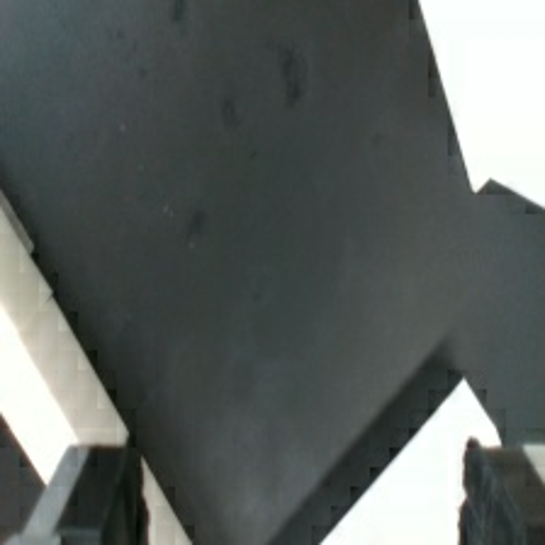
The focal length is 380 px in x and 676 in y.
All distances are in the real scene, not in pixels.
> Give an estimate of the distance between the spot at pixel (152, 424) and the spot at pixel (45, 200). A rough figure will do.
~0.08 meters
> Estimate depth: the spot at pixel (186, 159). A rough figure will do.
~0.18 meters
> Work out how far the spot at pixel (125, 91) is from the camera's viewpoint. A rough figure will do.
~0.18 meters
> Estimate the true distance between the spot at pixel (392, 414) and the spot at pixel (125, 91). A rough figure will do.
~0.16 meters
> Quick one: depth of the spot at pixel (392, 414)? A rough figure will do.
~0.21 meters
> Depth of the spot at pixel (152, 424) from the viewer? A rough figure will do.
~0.20 meters
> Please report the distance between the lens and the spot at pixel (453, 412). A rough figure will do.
~0.20 meters
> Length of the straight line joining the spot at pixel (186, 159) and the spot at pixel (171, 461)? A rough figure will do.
~0.09 meters
